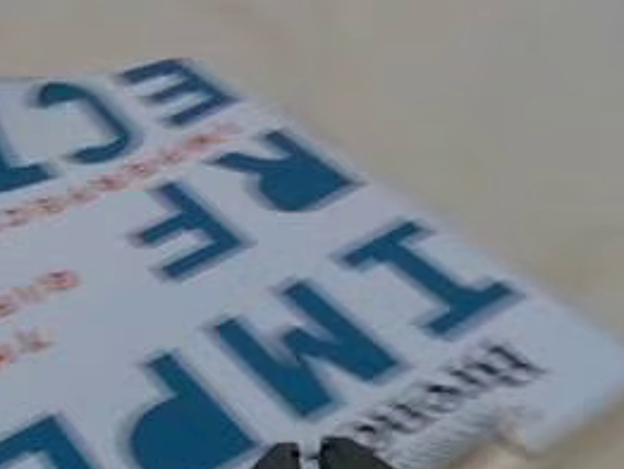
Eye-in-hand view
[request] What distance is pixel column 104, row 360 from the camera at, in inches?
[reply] 8.8 inches
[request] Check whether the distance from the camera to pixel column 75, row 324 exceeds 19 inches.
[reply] nope
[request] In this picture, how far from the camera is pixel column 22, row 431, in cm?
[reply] 20.7 centimeters
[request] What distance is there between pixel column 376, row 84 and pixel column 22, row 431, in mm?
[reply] 170 millimeters
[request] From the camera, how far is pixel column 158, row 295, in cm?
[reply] 24.1 centimeters
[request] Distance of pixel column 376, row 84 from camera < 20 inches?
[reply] yep
